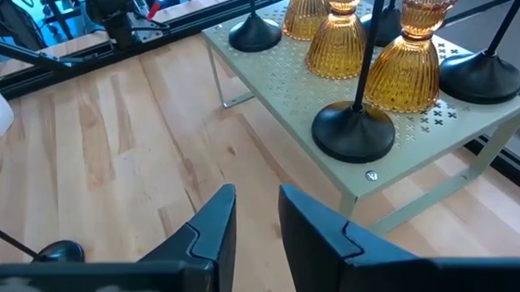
Question: Give the fingertip-relative position of the stand near [482, 81], gripper frame. No need to be exact. Write numbers in words.
Answer: right by twenty-one centimetres, up by two centimetres, forward by seventeen centimetres

Question: If you want to line up with the thin black stem holder near [64, 251], is it a left or a right move?
Answer: left

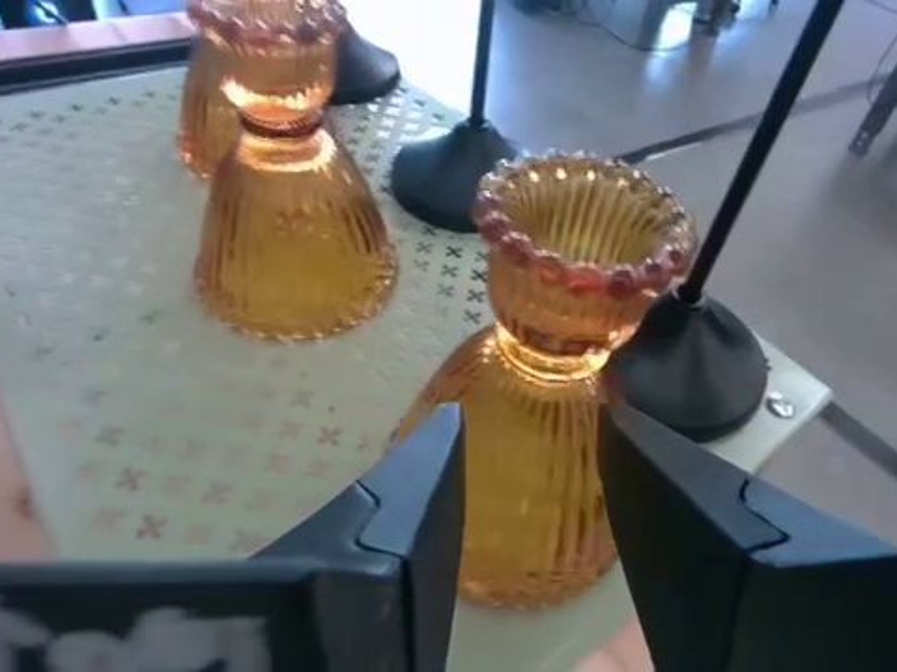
Question: If you want to line up with the stand near [690, 366], is it a left or a right move?
Answer: right

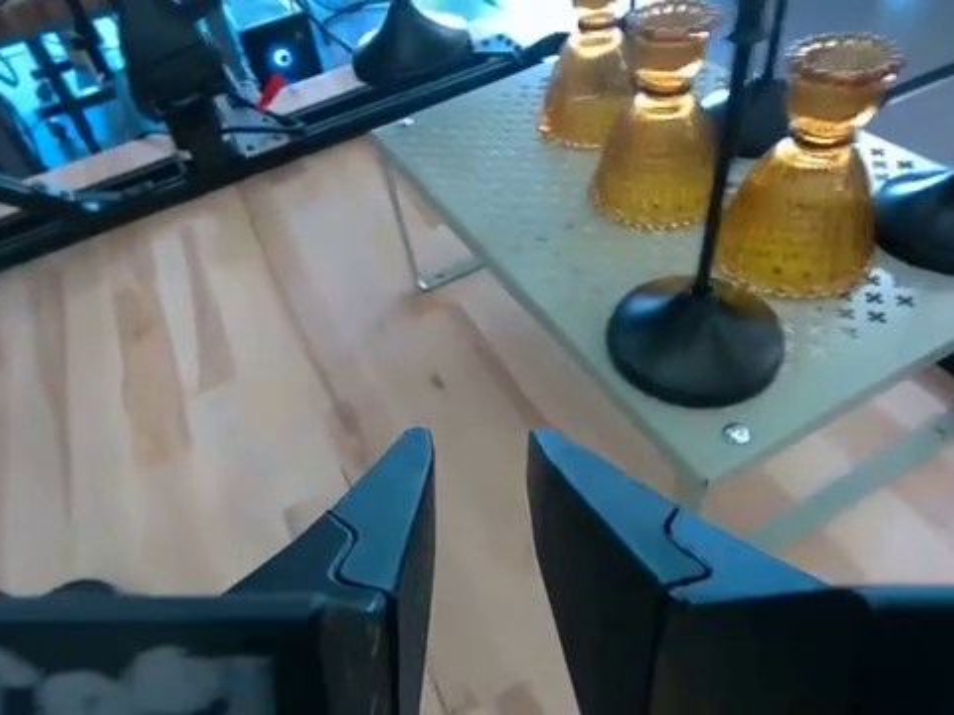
Question: If you want to line up with the stand near [694, 328], is it a left or a right move?
Answer: right

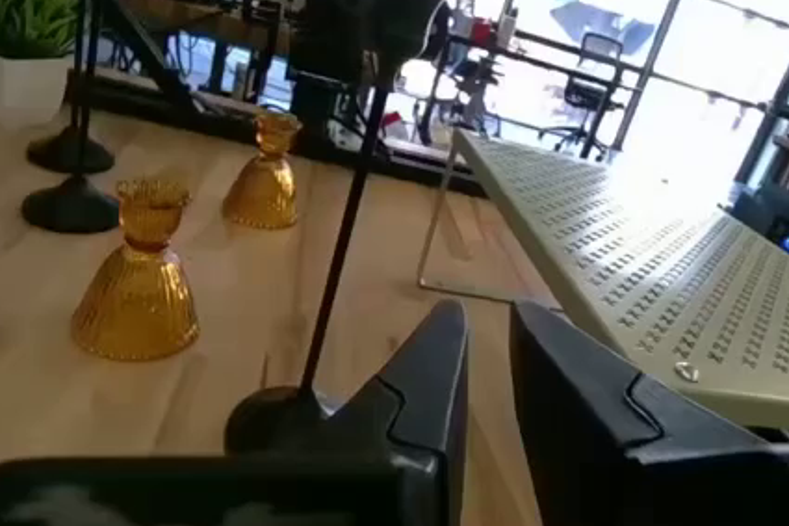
Question: If you want to line up with the tall black holder near [71, 207], is it a left or a right move?
Answer: left

